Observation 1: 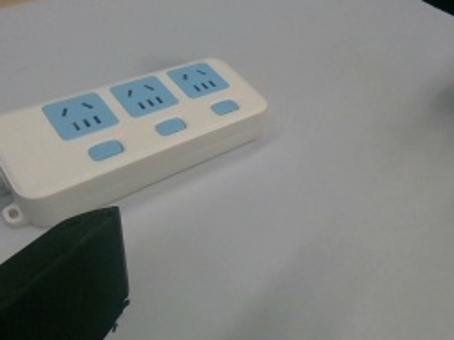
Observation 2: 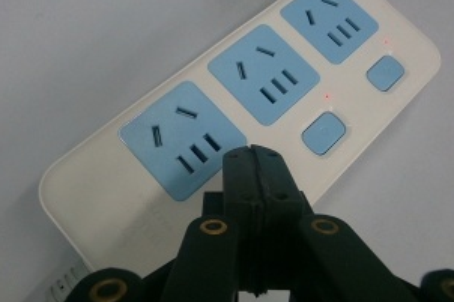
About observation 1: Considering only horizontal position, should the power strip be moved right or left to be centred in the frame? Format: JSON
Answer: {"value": "right"}
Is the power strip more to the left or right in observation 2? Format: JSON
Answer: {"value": "right"}
